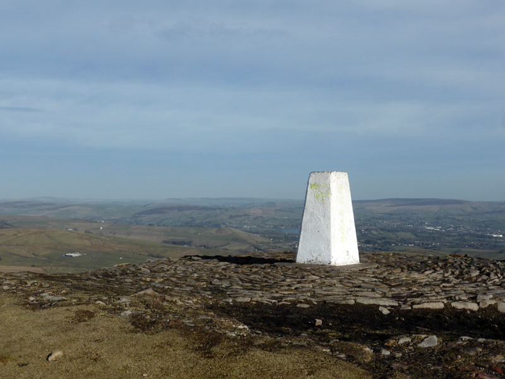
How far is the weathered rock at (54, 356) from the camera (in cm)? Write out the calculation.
Endpoints: (46, 359), (62, 352)
Physical size ≈ 28.7 cm
Size in pixels = √((62 - 46)² + (359 - 352)²) = 17 px
Focal length ≈ 430 px
Depth = focal length · physical size / size in pixels = 430 · 28.7 / 17 = 725.9 cm
